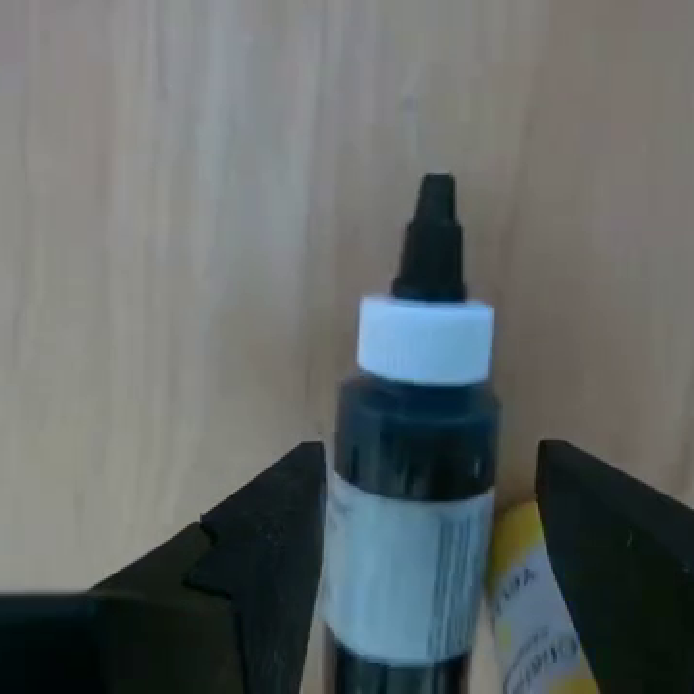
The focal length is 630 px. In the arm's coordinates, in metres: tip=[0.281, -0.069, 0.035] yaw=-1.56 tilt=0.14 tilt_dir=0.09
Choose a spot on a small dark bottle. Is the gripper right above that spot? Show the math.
Small dark bottle: at (409, 488)
Going straight down, the gripper lands at: (423, 441)
Offset right in the image ≈ -0.002 m
Offset up in the image ≈ -0.009 m
Image right, in the arm's axes = (cos(yaw), sin(yaw)) = (cos(-1.56), sin(-1.56)) = (0.011, -1.000)
Image up, in the arm's axes = (-sin(yaw), cos(yaw)) = (1.000, 0.011)
Move = offset right × image right + offset up × image up = -0.002 × (0.011, -1.000) + (-0.009) × (1.000, 0.011) = (-0.009, 0.002) m
Goal = tip + move = (0.281, -0.069) + (-0.009, 0.002) = (0.272, -0.067) m
Distance to move = √((-0.009)² + 0.002²) = 0.009 m
Lined up (within 0.02 m)? 0.009 < 0.02, so yes
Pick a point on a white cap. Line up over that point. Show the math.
White cap: at (427, 338)
Going straight down, the gripper lands at: (423, 441)
Offset right in the image ≈ 0.000 m
Offset up in the image ≈ 0.020 m
Image right, in the arm's axes = (cos(yaw), sin(yaw)) = (cos(-1.56), sin(-1.56)) = (0.011, -1.000)
Image up, in the arm's axes = (-sin(yaw), cos(yaw)) = (1.000, 0.011)
Move = offset right × image right + offset up × image up = 0.000 × (0.011, -1.000) + 0.020 × (1.000, 0.011) = (0.020, 0.000) m
Goal = tip + move = (0.281, -0.069) + (0.020, 0.000) = (0.301, -0.069) m
Distance to move = √(0.020² + 0.000²) = 0.02000 m
Lined up to begin with (within 0.02 m)? 0.02000 ≥ 0.02, so no
